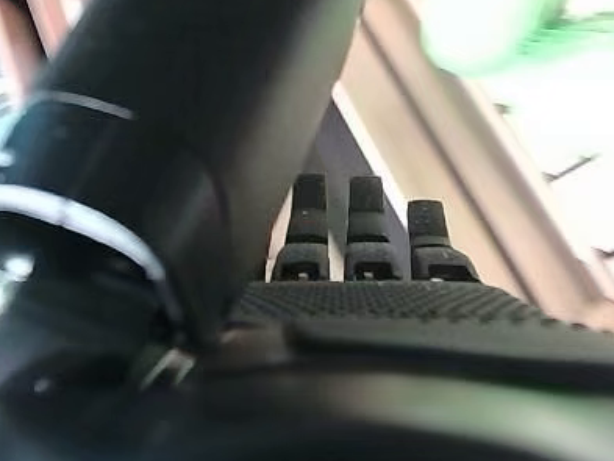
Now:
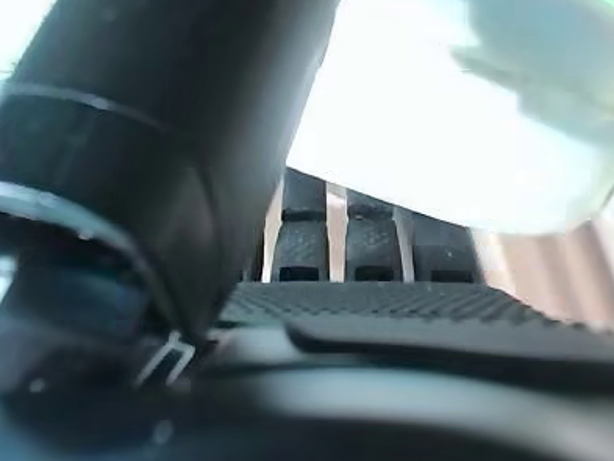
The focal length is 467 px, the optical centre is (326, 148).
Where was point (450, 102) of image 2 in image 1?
hidden
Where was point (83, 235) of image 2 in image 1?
on the gripper
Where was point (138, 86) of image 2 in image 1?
on the gripper
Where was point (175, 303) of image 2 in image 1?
on the gripper
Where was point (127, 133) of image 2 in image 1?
on the gripper
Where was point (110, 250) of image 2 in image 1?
on the gripper
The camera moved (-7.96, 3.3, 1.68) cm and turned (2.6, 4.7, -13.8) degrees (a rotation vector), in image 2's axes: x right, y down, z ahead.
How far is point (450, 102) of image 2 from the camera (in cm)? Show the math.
In image 1: hidden, so can't triangulate
Depth ≈ 9.8 cm
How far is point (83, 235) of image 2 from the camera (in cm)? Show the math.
In image 1: it moves with the camera, so can't triangulate
Depth ≈ 5.1 cm
